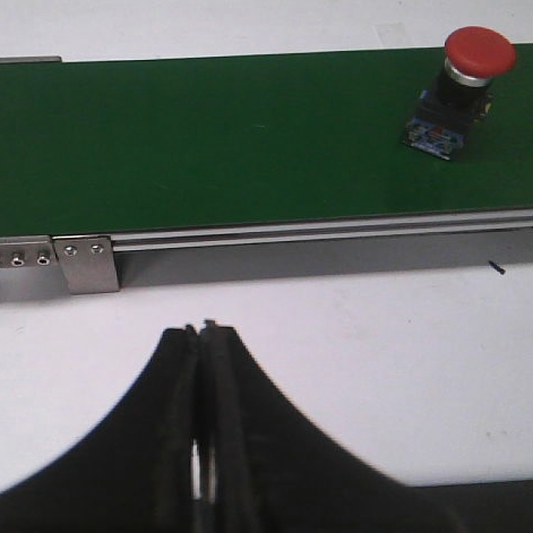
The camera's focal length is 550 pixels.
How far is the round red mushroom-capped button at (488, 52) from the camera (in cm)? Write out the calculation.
True size: about 3.8 cm
Edges: (446, 52), (514, 52)
Apparent size = 514 - 446 = 68 px
Distance from the camera = focal length * true size / apparent size = 550 * 3.8 / 68 = 30.7 cm
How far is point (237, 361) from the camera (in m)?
0.101
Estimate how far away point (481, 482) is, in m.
0.325
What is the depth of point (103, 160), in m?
0.356
